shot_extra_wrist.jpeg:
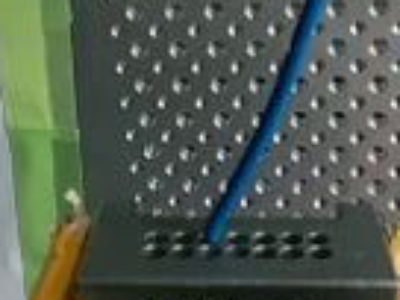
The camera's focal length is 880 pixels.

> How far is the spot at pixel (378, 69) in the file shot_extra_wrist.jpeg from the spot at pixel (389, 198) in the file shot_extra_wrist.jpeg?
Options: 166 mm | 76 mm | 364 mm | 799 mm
76 mm
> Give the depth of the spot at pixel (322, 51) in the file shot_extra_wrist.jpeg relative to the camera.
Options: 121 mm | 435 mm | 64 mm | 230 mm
435 mm
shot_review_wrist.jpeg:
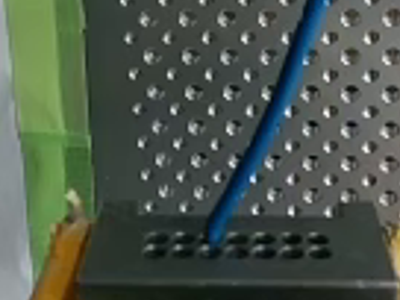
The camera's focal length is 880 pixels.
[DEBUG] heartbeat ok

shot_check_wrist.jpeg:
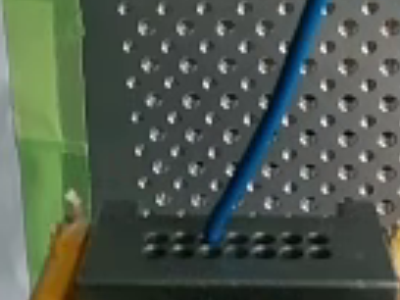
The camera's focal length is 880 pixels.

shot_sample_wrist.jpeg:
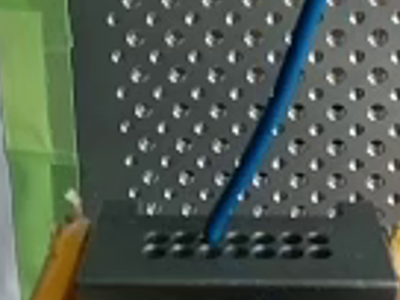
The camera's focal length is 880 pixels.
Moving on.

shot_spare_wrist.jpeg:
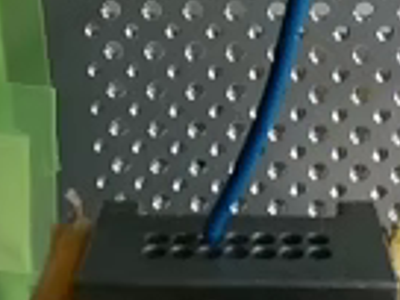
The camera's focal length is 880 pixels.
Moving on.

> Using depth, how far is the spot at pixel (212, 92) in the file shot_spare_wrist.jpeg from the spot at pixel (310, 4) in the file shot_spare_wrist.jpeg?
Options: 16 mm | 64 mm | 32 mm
64 mm
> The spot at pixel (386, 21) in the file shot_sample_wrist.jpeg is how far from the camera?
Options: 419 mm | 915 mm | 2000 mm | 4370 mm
419 mm
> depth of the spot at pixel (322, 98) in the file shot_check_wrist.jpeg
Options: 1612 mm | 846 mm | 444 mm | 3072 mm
444 mm
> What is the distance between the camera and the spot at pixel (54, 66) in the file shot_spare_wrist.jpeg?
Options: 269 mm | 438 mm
438 mm
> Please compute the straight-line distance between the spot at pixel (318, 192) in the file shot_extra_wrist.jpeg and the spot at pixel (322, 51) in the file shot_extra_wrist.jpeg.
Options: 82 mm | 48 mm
82 mm
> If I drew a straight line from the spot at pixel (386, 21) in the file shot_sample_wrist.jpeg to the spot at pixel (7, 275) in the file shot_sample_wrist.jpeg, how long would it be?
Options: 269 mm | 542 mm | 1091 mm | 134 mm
269 mm
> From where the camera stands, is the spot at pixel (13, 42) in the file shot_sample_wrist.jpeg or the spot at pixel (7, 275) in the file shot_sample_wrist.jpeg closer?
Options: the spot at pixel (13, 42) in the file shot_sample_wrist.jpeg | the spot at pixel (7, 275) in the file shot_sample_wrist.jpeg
the spot at pixel (13, 42) in the file shot_sample_wrist.jpeg
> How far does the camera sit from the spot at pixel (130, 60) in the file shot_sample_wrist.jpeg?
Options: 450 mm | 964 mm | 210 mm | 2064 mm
450 mm
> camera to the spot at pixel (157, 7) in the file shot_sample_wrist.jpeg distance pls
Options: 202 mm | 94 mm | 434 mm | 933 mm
434 mm
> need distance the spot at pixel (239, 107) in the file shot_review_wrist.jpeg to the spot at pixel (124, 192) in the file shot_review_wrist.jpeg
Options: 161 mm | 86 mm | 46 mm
86 mm
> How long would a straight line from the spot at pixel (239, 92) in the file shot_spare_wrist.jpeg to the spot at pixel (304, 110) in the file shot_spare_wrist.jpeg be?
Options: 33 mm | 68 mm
33 mm
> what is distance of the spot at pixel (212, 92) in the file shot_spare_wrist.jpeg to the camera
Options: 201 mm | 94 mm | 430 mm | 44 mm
430 mm
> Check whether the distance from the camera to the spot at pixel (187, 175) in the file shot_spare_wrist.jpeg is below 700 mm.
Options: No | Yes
Yes
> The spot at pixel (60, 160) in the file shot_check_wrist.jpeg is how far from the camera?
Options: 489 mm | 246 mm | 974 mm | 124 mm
489 mm
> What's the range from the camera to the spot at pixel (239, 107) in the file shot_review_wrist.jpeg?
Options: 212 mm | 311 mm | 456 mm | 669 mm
456 mm
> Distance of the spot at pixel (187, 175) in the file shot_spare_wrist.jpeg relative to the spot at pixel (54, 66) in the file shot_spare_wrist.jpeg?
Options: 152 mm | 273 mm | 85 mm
85 mm
